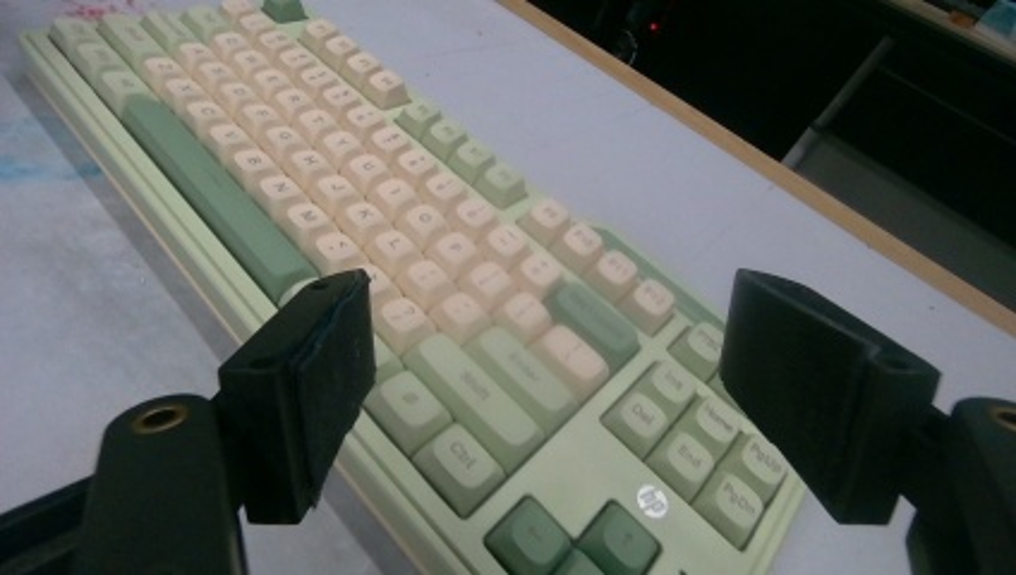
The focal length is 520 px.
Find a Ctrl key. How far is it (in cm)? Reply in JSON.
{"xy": [454, 461], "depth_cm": 14.9}
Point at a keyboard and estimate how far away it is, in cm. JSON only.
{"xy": [554, 451], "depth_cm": 16.5}
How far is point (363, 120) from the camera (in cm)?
24.1
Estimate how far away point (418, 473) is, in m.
0.15
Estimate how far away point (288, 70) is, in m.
0.26
